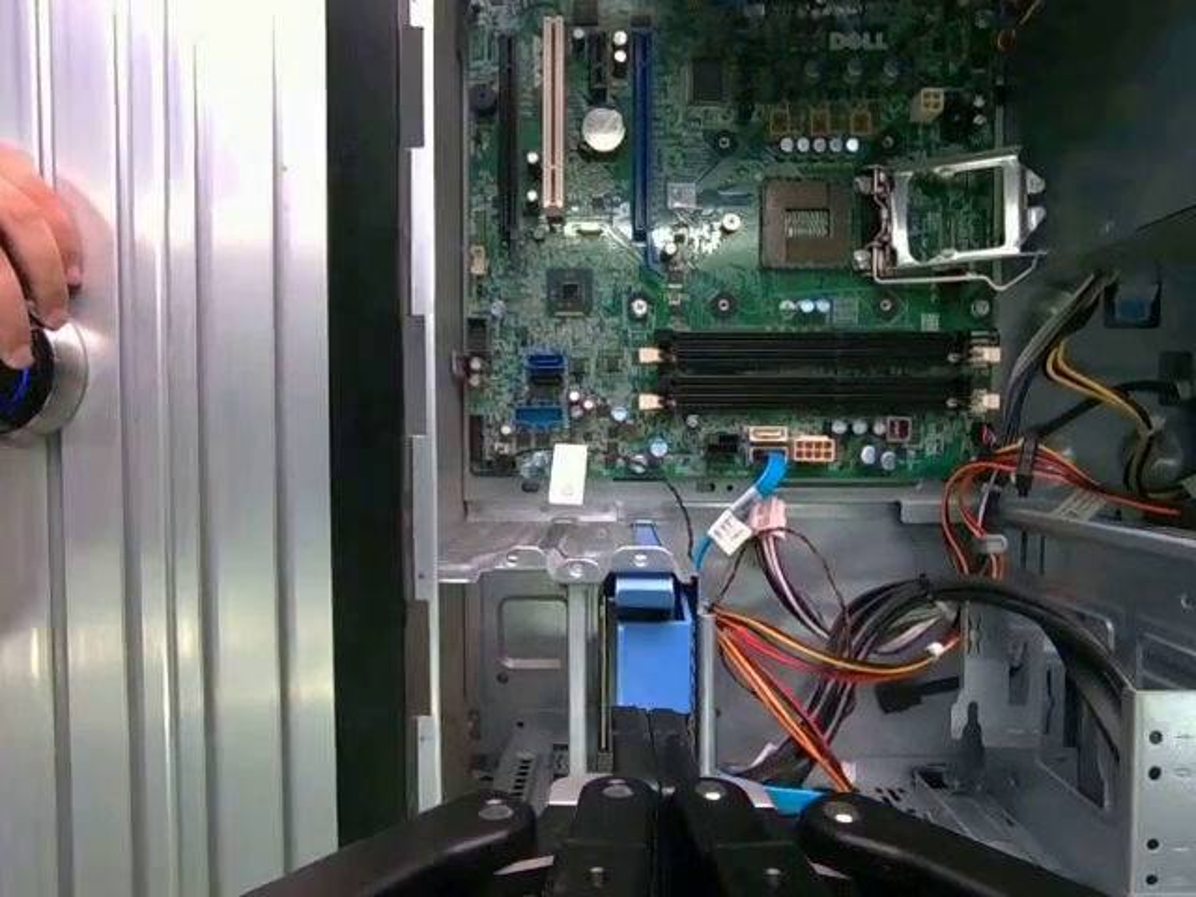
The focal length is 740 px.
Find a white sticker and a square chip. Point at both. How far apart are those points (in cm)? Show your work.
White sticker: pixel (570, 458), depth ≈ 29.0 cm
Square chip: pixel (808, 213), depth ≈ 34.0 cm
Gap across the image ≈ 15.6 cm
Depth gap = 34.0 − 29.0 = 5.0 cm
Total distance = √(gap across the image² + depth gap²) = √(15.6² + 5.0²) = 16.4 cm
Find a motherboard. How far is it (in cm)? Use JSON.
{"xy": [679, 313], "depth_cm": 34.2}
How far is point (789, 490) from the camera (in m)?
0.354
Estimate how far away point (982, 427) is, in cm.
34.0
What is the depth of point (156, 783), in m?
0.374
